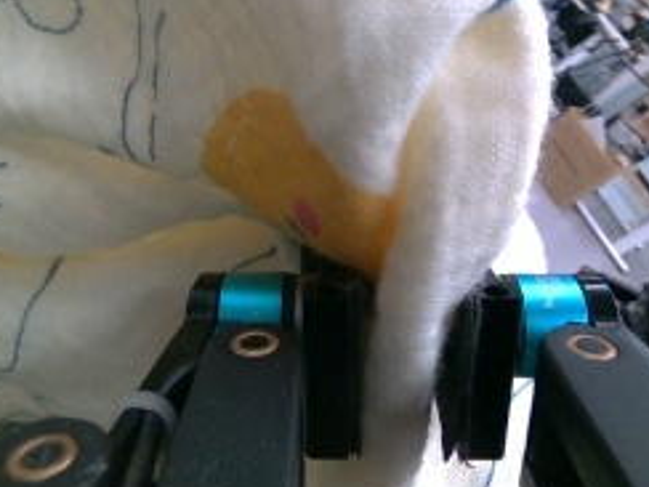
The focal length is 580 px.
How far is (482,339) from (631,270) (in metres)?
3.870

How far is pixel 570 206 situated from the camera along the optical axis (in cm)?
335.2

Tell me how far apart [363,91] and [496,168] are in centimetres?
2.0

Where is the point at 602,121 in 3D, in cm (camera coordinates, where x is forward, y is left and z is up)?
(356.0, -174.4, 76.8)

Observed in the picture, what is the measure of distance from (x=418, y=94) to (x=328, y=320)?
0.033m

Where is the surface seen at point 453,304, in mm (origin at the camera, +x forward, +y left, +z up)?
(82, -18, -9)

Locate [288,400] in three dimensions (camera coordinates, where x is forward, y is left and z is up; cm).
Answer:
(6.3, 0.4, -1.7)

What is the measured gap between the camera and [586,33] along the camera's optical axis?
3835 mm

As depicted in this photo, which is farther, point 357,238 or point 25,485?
point 357,238

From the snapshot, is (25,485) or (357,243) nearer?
(25,485)

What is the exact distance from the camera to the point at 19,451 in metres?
0.057

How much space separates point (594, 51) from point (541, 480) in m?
4.166

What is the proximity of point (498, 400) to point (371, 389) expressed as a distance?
19 mm

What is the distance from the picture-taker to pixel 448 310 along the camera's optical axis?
8.2cm

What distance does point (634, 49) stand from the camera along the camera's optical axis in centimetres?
361.3

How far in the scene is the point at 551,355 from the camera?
71 millimetres

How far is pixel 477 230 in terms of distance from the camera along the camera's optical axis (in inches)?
3.09

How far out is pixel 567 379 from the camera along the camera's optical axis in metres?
0.066

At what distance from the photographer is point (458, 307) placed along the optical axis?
0.273 feet

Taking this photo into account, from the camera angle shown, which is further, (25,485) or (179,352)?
(179,352)
